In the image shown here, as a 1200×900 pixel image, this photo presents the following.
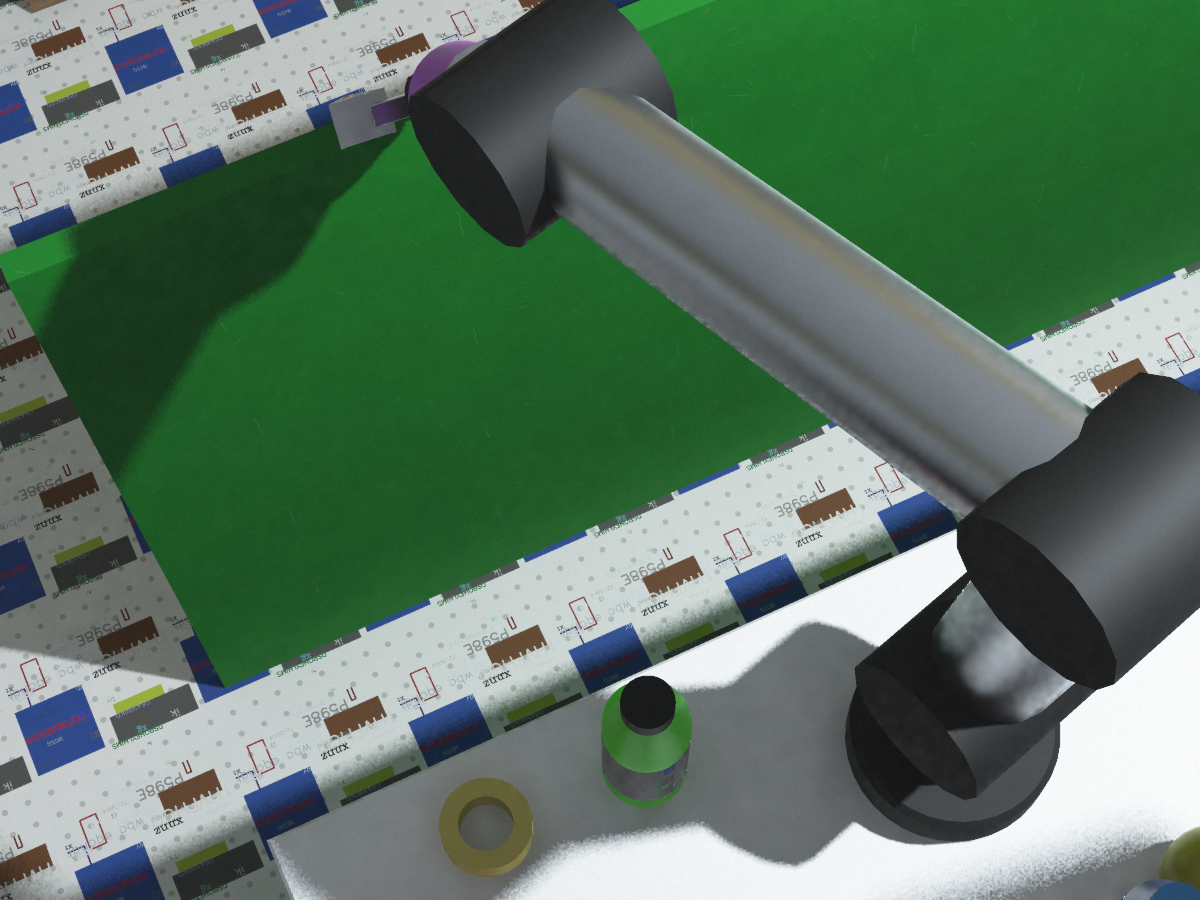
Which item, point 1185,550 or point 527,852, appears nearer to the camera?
point 1185,550

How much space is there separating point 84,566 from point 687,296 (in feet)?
3.88

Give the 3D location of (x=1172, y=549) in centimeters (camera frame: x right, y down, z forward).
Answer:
(23.2, 4.0, 89.7)

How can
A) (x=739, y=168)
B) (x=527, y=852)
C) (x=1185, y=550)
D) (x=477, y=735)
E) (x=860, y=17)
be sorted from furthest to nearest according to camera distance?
(x=477, y=735) > (x=860, y=17) > (x=527, y=852) > (x=739, y=168) > (x=1185, y=550)

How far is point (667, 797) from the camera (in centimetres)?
129.0

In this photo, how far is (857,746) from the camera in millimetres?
1276

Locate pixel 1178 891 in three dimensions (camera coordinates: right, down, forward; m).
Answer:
(0.302, 0.231, 1.157)

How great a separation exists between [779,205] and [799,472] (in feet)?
3.62

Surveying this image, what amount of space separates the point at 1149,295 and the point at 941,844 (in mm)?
1042

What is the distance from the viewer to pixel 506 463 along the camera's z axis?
6.134 feet

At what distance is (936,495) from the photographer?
0.97 meters

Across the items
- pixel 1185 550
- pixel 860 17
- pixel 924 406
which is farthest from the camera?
pixel 860 17

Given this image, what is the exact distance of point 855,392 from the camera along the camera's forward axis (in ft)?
3.21

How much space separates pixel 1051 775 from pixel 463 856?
34.0 cm

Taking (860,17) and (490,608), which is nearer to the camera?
(860,17)

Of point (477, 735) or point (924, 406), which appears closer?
point (924, 406)

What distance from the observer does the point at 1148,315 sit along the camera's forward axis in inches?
85.97

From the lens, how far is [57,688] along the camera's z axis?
2.04 metres

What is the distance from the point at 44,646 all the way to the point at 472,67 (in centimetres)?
112.7

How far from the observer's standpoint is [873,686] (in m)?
1.18

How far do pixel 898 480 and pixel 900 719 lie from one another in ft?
3.11

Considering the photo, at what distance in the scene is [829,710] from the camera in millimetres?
1319

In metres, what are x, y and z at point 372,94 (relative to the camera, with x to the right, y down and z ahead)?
(-0.130, -0.203, 1.264)
